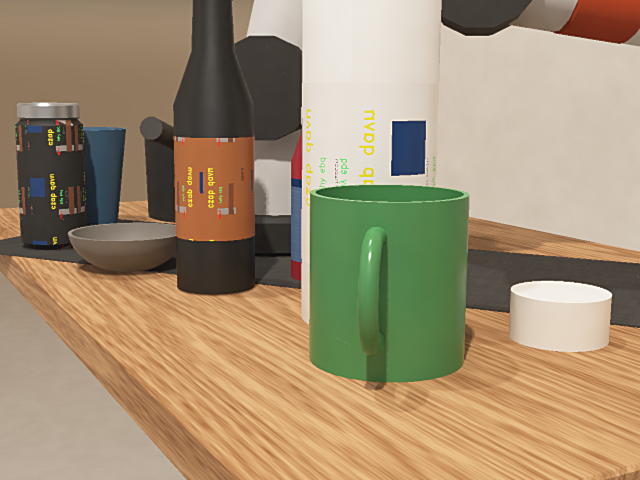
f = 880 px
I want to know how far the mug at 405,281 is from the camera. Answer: 45.2 centimeters
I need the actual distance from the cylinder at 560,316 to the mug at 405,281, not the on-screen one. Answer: 11.7 centimeters
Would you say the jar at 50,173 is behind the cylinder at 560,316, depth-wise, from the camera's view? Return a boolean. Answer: true
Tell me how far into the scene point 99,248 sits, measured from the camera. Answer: 70.3 centimeters
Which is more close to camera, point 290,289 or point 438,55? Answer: point 438,55
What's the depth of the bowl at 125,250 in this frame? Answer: 70.3 centimeters
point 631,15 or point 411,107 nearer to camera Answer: point 411,107
